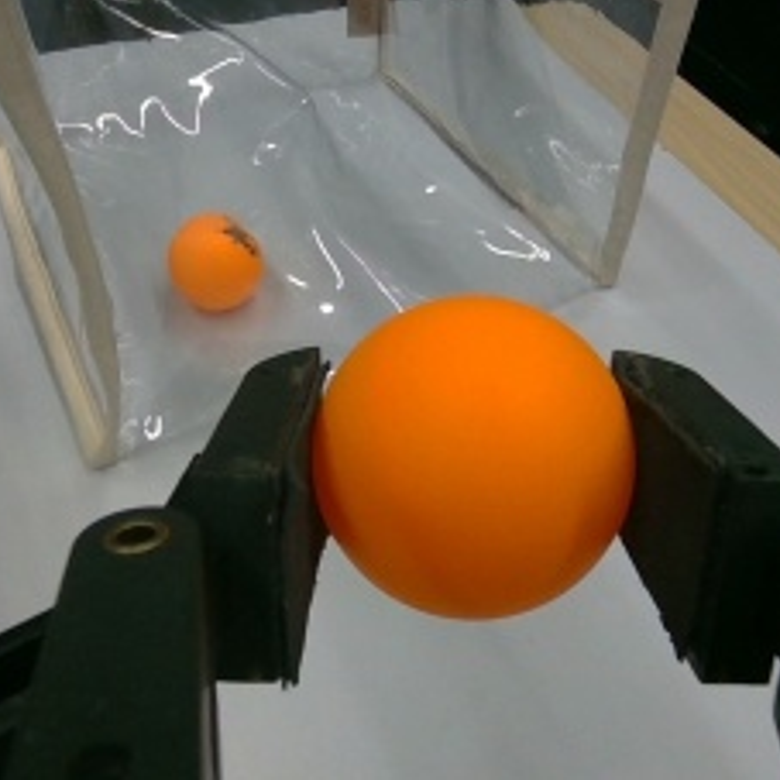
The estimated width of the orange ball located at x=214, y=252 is 3.9 cm.
